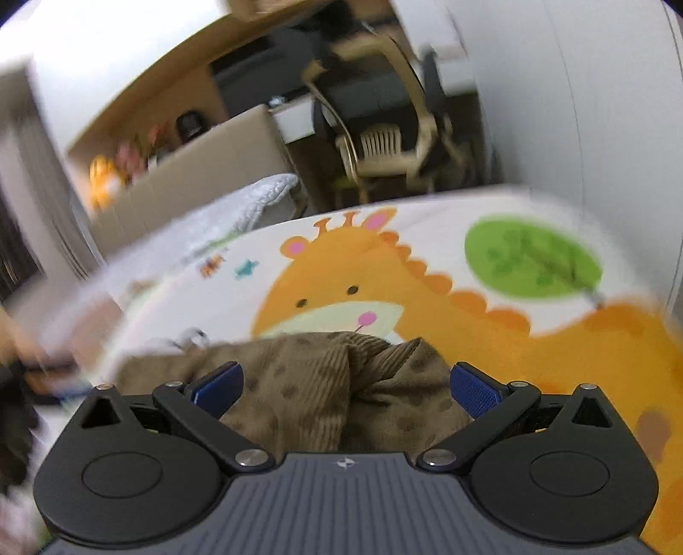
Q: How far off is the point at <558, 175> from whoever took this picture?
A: 0.781 m
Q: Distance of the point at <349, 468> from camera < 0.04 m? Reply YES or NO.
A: NO
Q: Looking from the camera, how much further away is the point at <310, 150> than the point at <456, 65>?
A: 0.396 m
